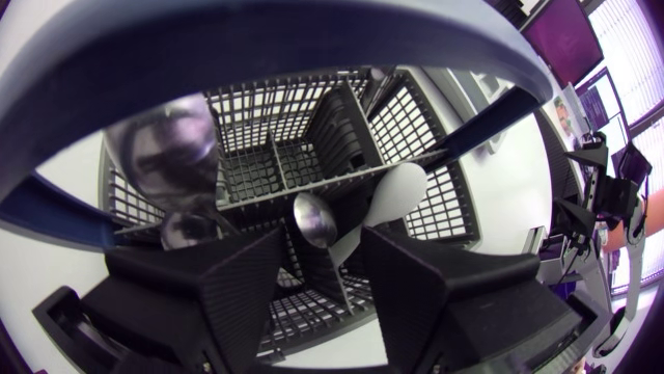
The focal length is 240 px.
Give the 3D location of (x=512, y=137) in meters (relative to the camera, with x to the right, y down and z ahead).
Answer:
(0.447, -0.075, 0.418)

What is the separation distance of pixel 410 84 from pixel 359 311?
16.5 centimetres

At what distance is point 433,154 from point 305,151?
124 mm

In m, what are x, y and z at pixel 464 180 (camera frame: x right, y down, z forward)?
(0.104, 0.008, 0.150)

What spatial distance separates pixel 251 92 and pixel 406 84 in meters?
0.121

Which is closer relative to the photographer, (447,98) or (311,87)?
(311,87)

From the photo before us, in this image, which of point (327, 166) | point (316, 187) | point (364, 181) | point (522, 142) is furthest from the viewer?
point (522, 142)

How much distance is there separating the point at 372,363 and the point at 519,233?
14.37 inches

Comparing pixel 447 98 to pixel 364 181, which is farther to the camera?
pixel 447 98

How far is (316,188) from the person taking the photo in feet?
0.400

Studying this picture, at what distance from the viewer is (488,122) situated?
11.3 centimetres

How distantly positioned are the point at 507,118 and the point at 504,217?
33.4 cm

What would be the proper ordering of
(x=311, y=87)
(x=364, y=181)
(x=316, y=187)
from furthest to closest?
(x=311, y=87) > (x=364, y=181) > (x=316, y=187)

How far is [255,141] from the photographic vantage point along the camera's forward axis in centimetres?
21.1

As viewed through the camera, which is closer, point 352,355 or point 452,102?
point 352,355

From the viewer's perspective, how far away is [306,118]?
204mm

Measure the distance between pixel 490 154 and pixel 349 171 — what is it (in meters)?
0.304

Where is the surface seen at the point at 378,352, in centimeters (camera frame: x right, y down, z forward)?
(6.2, 20.2, 19.7)

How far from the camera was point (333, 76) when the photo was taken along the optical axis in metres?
0.162

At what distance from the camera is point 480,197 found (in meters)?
0.313

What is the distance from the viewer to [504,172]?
36.0cm

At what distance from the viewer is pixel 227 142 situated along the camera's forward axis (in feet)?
0.642

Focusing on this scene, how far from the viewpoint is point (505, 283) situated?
37 mm
